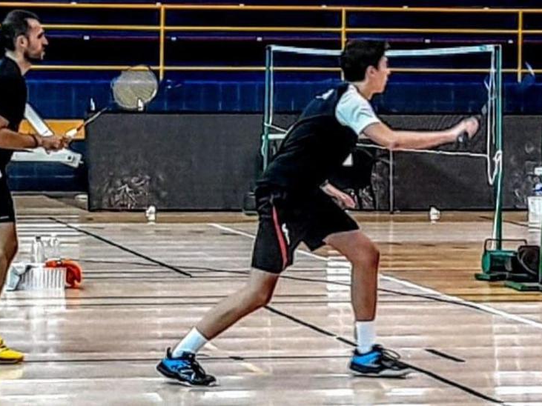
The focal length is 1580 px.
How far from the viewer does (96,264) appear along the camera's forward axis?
12919 mm

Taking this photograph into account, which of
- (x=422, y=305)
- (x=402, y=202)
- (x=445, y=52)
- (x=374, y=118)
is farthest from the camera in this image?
(x=402, y=202)

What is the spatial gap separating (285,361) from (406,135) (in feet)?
4.92

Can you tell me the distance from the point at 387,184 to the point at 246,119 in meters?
1.92

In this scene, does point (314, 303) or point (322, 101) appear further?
point (314, 303)

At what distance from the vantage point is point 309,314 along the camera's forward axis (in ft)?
32.6

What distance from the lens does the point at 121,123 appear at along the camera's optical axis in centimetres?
1922

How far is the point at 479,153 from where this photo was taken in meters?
19.8

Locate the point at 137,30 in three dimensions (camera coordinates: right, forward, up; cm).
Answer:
(-184, 2170, 239)

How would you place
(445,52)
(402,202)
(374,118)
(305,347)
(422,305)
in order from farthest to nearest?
(402,202), (445,52), (422,305), (305,347), (374,118)

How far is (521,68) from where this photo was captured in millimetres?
21715

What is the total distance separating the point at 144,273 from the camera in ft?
40.4

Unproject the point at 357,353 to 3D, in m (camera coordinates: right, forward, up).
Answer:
(0.42, 7.68, -0.73)

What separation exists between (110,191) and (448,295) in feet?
28.8

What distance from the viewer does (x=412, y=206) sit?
1962cm

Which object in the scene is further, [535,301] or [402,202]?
[402,202]

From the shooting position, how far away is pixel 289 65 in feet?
74.7

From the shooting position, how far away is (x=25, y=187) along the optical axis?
22464 mm

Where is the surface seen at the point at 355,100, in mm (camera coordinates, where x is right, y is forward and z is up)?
(389, 7279, 473)

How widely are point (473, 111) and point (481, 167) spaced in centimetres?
254

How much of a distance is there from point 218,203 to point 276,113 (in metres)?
1.31

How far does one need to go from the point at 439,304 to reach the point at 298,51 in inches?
289

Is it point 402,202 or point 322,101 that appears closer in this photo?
point 322,101
